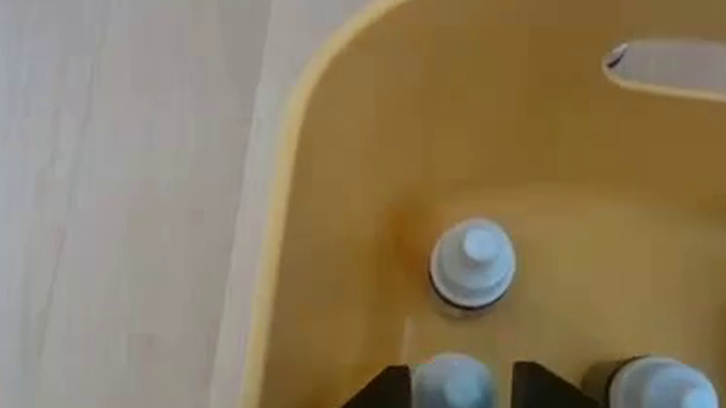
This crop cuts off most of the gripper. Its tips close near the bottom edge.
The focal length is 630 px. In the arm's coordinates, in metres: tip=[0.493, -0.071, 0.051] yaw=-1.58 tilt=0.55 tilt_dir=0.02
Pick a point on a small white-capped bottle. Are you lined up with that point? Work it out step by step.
Small white-capped bottle: pixel (474, 253)
Spot straight below the gripper: (465, 395)
Offset right in the image ≈ 0.003 m
Offset up in the image ≈ 0.027 m
Image right, in the arm's axes = (cos(yaw), sin(yaw)) = (cos(-1.58), sin(-1.58)) = (-0.009, -1.000)
Image up, in the arm's axes = (-sin(yaw), cos(yaw)) = (1.000, -0.009)
Move = offset right · image right + offset up · image up = 0.003 · (-0.009, -1.000) + 0.027 · (1.000, -0.009) = (0.027, -0.003) m
Target = tip + move = (0.493, -0.071) + (0.027, -0.003) = (0.520, -0.074) m
Distance to move = √(0.027² + (-0.003)²) = 0.027 m
Lined up (within 0.02 m)? 0.027 ≥ 0.02, so no
